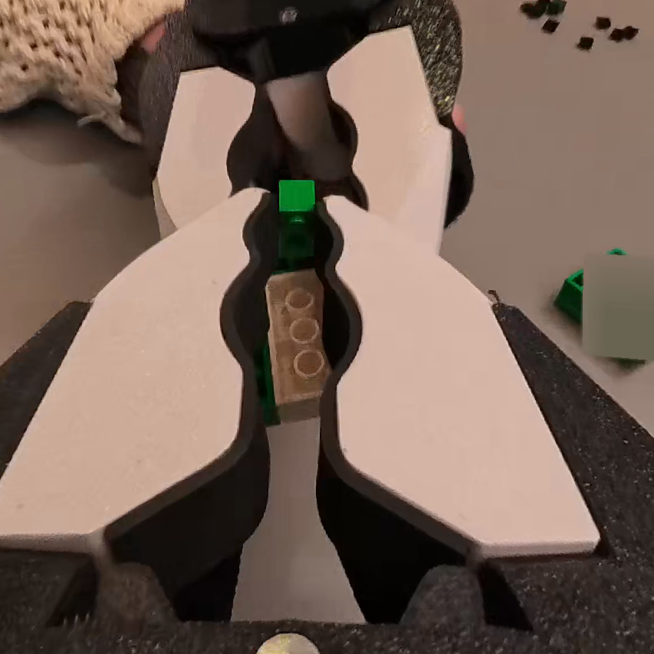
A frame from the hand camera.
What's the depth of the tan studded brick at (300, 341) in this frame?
13.4 cm
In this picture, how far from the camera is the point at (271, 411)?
13.4 cm
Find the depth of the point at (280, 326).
13.6 cm
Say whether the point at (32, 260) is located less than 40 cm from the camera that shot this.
yes
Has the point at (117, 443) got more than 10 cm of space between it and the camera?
no
